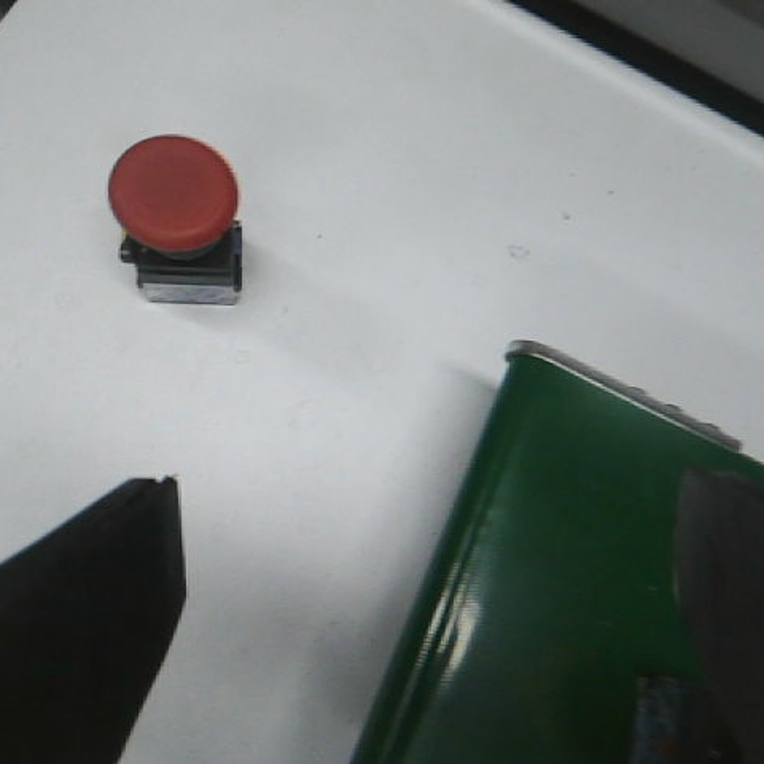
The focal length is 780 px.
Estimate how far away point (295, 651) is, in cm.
28.2
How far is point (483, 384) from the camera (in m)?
0.323
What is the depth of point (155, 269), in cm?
27.3
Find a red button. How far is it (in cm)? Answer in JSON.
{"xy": [171, 183], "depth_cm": 24.2}
